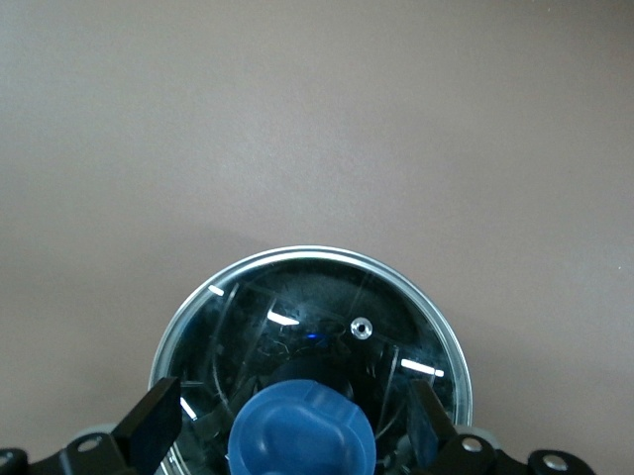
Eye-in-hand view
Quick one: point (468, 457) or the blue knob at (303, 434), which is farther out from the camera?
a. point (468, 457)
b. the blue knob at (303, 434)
b.
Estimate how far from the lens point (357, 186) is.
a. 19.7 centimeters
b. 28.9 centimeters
b.
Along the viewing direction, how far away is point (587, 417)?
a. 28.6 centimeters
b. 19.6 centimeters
a.
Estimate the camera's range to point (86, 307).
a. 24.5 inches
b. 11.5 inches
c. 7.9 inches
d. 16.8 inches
b.
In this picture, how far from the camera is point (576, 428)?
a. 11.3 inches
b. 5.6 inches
a.
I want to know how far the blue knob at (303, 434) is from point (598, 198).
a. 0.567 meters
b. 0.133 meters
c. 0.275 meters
c.
